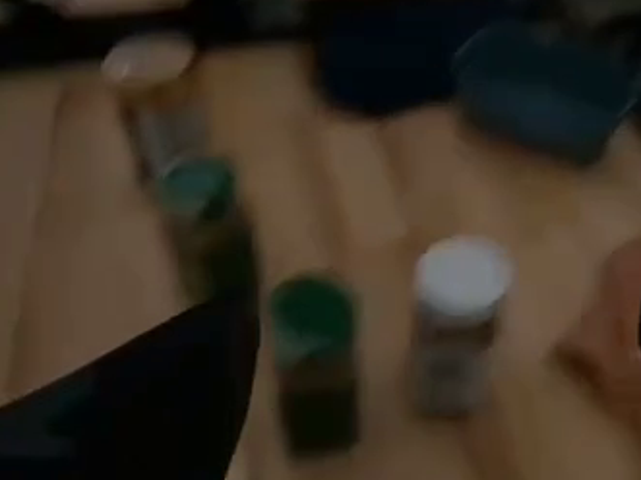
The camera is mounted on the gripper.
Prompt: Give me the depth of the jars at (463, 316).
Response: about 297 mm

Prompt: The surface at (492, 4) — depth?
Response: about 666 mm

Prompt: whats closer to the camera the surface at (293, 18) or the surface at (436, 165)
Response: the surface at (436, 165)

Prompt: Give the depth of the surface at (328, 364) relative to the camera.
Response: about 301 mm

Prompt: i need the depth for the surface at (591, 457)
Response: about 345 mm

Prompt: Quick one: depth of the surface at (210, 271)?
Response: about 386 mm

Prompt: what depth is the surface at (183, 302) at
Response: about 435 mm

